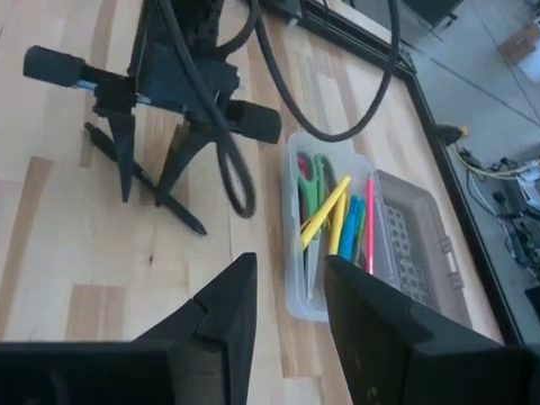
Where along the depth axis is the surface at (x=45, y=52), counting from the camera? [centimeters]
The camera is 23 centimeters from the surface at (x=45, y=52).
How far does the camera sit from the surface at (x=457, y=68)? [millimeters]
3878 millimeters from the camera.
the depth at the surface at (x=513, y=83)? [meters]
Somewhere near 4.73 meters.
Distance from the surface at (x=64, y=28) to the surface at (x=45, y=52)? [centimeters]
Around 16 centimeters.
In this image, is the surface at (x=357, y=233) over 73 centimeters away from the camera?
No.
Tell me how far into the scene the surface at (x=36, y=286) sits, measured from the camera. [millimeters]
Somewhere near 247 millimeters.
